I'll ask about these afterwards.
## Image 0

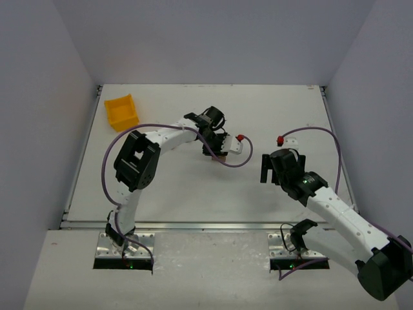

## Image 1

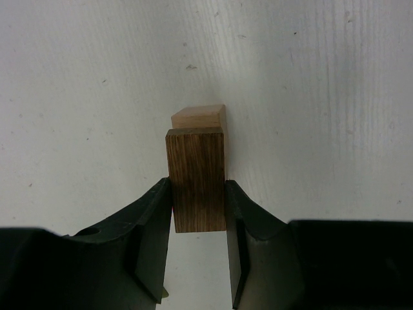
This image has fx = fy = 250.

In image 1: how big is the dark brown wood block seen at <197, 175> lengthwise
5.8 centimeters

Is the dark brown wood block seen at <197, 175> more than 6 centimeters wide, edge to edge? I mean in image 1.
no

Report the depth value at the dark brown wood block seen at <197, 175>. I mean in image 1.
13.1 centimeters

